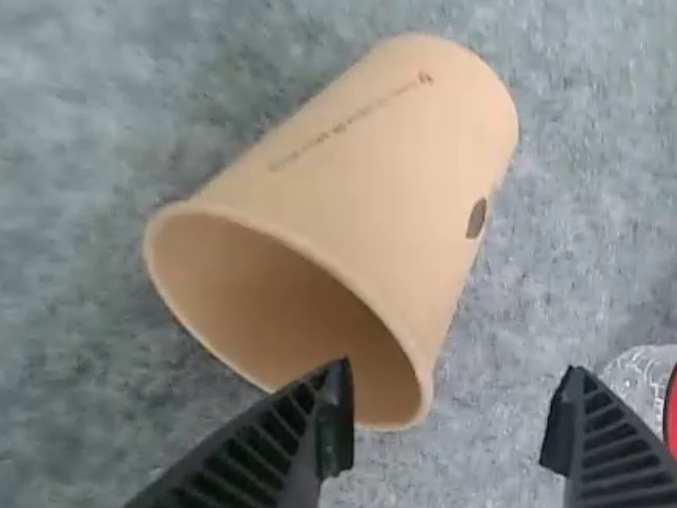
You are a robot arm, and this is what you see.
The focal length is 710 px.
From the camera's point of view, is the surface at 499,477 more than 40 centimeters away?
nope
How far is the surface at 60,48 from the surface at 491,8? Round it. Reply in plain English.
Looks like 17 centimeters.
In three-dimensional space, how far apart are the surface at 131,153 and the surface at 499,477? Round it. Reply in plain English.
roughly 16 centimeters
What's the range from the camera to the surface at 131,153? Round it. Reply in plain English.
20 centimeters, roughly.
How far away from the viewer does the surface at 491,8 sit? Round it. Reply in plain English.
Maybe 29 centimeters.
